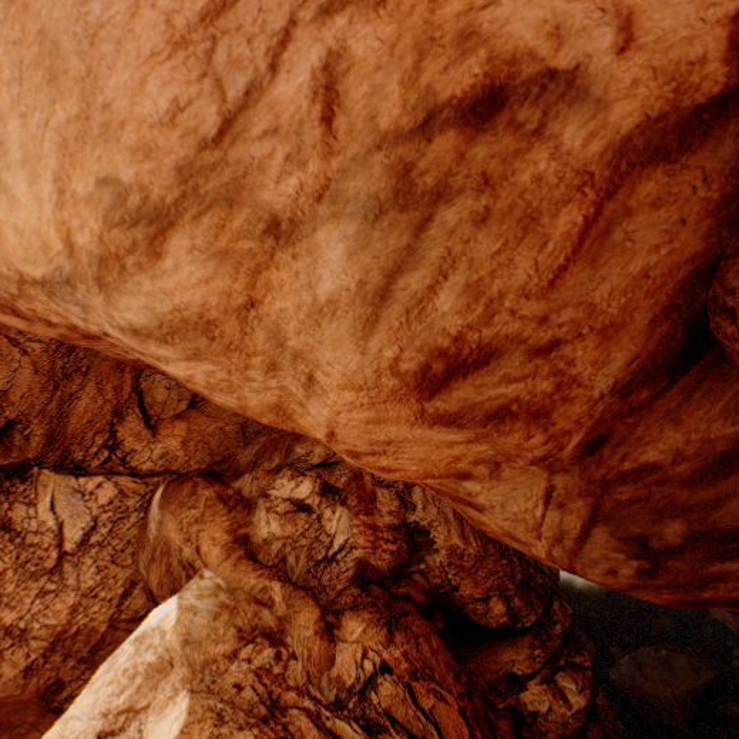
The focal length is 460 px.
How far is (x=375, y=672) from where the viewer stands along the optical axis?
10.8 m

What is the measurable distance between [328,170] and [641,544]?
7.35 metres

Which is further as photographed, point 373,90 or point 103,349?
point 103,349

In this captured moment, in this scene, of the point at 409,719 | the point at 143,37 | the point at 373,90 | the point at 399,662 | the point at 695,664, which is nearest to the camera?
the point at 373,90

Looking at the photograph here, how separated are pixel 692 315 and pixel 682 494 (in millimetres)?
2873

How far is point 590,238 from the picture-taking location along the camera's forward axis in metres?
4.61

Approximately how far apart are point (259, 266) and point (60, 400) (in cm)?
1635

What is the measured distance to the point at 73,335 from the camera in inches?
419

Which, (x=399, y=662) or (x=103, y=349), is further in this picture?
(x=103, y=349)

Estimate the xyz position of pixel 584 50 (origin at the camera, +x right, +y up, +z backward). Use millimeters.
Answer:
(2024, 2996, -4226)

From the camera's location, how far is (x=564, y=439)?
6346 millimetres

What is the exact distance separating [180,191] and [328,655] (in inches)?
423

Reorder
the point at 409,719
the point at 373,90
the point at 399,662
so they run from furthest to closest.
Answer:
the point at 399,662 > the point at 409,719 > the point at 373,90

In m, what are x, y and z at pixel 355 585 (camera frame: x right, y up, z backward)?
(-0.38, -6.06, -12.78)

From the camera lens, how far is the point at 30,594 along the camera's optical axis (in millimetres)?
14313

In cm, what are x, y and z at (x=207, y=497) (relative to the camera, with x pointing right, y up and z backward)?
(-479, -380, -1365)

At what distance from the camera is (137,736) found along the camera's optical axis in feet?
31.1

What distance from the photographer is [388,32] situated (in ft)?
14.5

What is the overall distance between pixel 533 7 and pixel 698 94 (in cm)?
174

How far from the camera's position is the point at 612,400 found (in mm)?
5877

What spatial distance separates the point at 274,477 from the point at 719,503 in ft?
38.1

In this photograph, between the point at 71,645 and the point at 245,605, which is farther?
the point at 71,645

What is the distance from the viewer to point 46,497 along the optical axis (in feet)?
51.3
